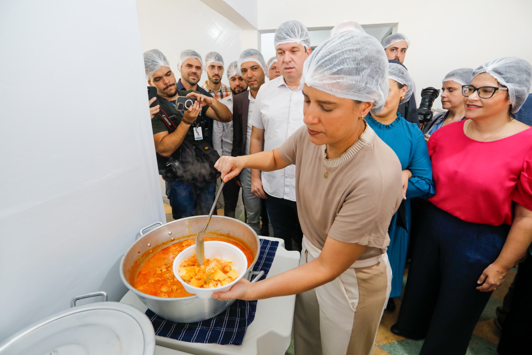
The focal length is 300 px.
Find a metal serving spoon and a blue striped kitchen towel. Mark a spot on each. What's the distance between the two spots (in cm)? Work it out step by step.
Metal serving spoon: pixel (202, 232), depth ≈ 102.3 cm
Blue striped kitchen towel: pixel (223, 321), depth ≈ 93.3 cm
Gap across the image ≈ 27.1 cm
Depth gap = 102.3 - 93.3 = 9.0 cm
Distance = √(gap across the image² + depth gap²) = √(27.1² + 9.0²) = 28.6 cm
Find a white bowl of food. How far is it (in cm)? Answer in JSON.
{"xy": [212, 268], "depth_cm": 96.2}
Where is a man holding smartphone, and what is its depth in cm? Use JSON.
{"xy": [179, 133], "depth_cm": 169.4}
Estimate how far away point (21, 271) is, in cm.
76.3
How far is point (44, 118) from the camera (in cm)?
76.4
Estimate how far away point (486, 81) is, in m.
1.237
